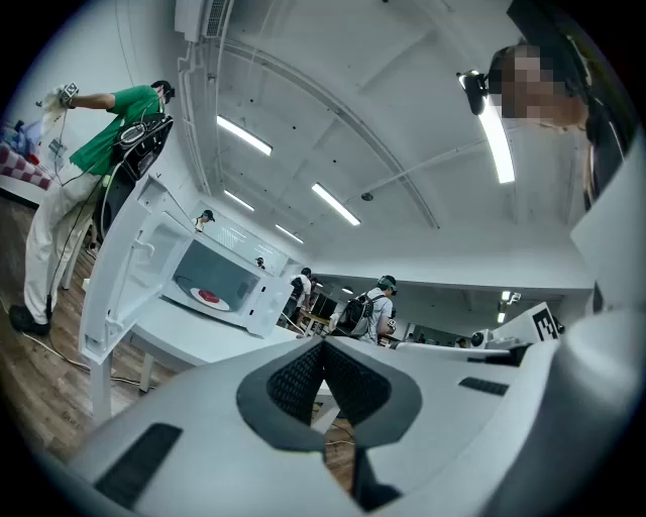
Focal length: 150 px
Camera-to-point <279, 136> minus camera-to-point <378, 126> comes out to 1.03 meters.
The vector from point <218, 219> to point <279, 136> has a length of 3.89 meters.
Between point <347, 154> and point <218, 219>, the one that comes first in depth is point <347, 154>.
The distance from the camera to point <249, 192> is 5.30 meters.
